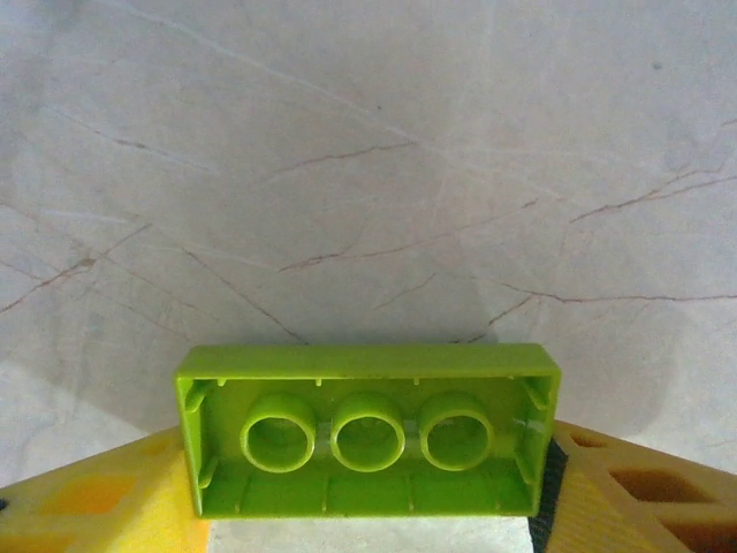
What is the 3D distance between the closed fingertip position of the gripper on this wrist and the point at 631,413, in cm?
5.5

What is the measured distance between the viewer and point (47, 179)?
7.7 centimetres

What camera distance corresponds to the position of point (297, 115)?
0.243 ft

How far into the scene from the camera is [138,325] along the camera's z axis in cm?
8.6

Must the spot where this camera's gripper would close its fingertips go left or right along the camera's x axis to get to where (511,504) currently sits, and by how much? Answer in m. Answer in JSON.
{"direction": "right", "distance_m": 0.026}

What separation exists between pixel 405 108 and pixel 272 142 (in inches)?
0.90

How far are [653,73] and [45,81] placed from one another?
0.322 feet

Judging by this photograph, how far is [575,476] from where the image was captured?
74 millimetres

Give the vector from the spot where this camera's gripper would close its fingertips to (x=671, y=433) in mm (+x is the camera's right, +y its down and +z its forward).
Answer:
(65, -2, 4)

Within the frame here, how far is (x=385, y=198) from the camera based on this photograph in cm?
7.9

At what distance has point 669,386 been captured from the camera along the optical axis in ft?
0.303

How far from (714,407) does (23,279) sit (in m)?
0.140

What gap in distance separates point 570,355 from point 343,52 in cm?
7.0

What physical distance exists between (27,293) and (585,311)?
10.6 centimetres

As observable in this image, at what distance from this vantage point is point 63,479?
6.9 cm

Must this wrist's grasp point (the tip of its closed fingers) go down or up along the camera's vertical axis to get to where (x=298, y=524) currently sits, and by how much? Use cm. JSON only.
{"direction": "down", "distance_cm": 2.2}

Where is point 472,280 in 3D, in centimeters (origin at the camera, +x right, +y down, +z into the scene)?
(2.0, 0.0, 8.4)

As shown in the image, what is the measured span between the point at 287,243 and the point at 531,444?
57mm

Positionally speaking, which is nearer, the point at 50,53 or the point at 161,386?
the point at 50,53

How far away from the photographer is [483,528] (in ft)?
0.342

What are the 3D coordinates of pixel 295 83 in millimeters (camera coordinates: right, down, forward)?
(-11, -31, 73)

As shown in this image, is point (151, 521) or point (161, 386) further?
point (161, 386)

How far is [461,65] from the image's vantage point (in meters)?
0.072

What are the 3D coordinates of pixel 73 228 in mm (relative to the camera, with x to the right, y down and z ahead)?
(-52, -9, 80)
